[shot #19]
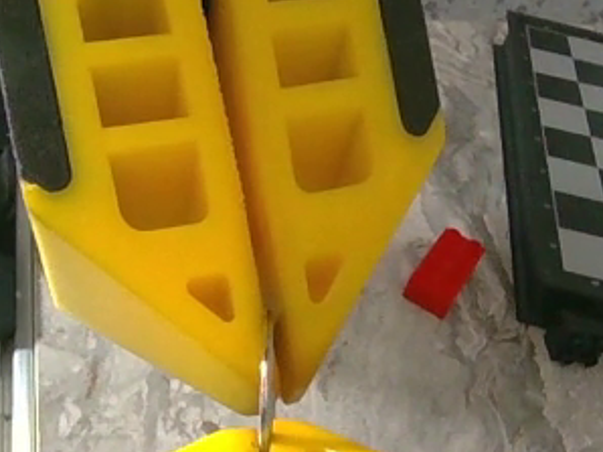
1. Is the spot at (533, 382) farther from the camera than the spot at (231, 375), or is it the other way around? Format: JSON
{"result": "spot at (533, 382)"}
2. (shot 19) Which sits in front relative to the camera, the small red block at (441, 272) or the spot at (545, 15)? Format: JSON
{"result": "small red block at (441, 272)"}
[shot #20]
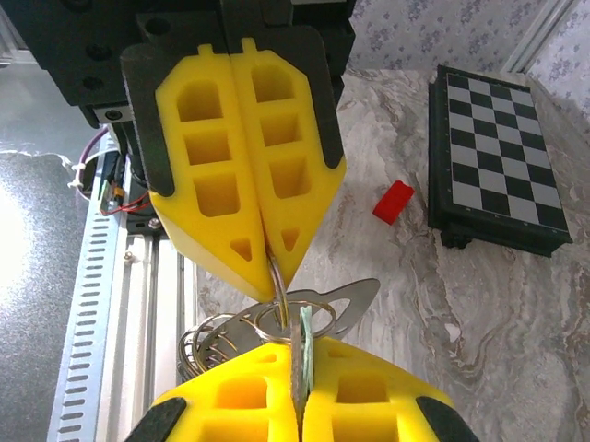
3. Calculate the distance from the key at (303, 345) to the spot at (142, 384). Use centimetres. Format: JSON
{"result_cm": 34.1}
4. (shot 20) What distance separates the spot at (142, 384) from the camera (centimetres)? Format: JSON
{"result_cm": 35.0}
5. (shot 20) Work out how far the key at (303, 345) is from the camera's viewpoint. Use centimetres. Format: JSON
{"result_cm": 7.6}
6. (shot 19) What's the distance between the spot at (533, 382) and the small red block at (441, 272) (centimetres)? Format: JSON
{"result_cm": 8.9}
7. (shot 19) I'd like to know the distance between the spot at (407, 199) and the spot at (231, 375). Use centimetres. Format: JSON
{"result_cm": 3.1}
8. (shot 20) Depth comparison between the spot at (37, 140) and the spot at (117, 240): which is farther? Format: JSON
{"result": "spot at (37, 140)"}
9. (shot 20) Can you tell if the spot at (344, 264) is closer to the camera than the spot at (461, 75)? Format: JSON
{"result": true}
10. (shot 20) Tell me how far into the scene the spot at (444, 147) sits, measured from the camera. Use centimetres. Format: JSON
{"result_cm": 54.6}
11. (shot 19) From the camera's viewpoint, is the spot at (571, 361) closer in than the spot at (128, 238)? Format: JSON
{"result": false}
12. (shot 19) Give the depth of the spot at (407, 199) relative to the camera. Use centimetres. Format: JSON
{"result_cm": 10.3}
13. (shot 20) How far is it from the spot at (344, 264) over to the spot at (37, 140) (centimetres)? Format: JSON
{"result_cm": 46.0}
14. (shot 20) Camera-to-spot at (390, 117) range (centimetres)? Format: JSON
{"result_cm": 63.4}
